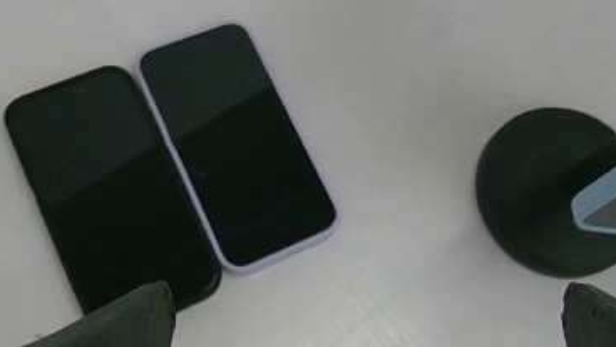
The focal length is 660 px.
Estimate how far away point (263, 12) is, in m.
0.424
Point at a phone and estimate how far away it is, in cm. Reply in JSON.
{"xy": [114, 203], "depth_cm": 36.2}
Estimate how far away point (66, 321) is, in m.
0.349
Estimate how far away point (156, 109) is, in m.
0.382
